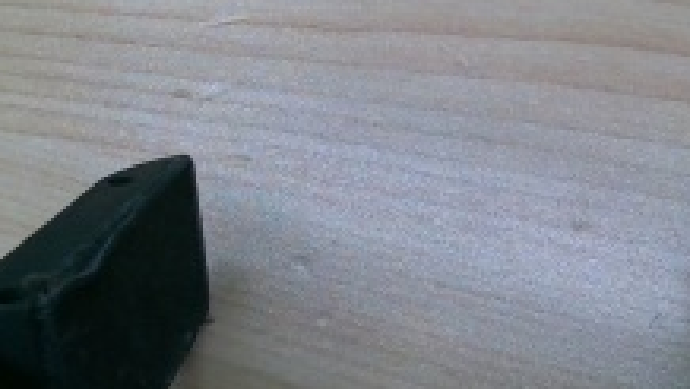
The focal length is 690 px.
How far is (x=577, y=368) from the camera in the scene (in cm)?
9.3

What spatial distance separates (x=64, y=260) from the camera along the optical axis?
6.7 centimetres

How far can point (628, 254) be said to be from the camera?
0.099 metres

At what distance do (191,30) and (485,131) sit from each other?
2.18 inches

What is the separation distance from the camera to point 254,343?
0.100m

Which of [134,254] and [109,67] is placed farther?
[109,67]

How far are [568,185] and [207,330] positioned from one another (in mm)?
58

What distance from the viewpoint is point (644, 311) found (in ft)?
0.311

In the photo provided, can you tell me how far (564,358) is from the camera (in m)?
0.093

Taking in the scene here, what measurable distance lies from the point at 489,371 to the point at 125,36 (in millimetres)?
85

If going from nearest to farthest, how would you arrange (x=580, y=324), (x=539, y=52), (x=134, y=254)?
(x=134, y=254)
(x=580, y=324)
(x=539, y=52)

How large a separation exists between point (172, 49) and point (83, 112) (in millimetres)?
18

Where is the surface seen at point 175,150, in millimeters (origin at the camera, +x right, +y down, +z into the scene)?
(-27, -7, 115)

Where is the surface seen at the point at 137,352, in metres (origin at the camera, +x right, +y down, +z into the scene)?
(-0.021, 0.017, 0.076)

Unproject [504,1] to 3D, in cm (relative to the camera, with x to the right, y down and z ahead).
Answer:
(2.9, -3.5, 12.1)

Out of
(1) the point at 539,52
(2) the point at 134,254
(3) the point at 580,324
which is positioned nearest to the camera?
(2) the point at 134,254

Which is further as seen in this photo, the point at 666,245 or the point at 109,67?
the point at 109,67

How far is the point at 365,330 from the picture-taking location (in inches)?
3.88

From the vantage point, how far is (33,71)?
12.5 centimetres

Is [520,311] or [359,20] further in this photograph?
[359,20]

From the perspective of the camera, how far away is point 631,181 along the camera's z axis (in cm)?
10.3
